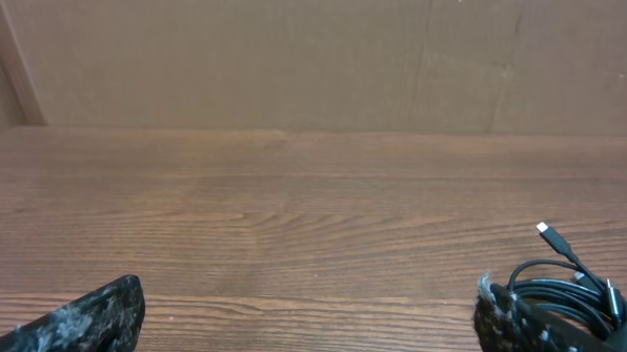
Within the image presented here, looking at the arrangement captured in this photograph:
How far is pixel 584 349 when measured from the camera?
60mm

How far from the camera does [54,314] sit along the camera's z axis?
0.07 m

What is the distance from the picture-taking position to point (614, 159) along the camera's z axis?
53.4 centimetres

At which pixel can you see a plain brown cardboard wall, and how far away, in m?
[241,49], 0.558 m

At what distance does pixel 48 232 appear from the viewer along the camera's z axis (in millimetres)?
370

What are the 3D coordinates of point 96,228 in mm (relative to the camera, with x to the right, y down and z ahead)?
(-241, 58, 376)

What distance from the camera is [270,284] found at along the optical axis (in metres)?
0.31

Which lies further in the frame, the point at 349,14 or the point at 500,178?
the point at 349,14

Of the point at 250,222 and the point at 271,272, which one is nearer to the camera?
the point at 271,272

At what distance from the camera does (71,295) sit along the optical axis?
0.30 m

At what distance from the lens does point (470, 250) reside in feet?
1.15

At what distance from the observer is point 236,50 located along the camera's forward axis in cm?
55.9

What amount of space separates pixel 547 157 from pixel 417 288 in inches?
15.03

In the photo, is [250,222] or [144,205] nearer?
[250,222]

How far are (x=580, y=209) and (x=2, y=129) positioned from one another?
0.92 m

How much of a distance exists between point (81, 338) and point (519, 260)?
1.227 ft

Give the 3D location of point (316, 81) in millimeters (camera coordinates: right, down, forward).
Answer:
(4, -161, 582)

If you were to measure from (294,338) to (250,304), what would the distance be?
5.0cm
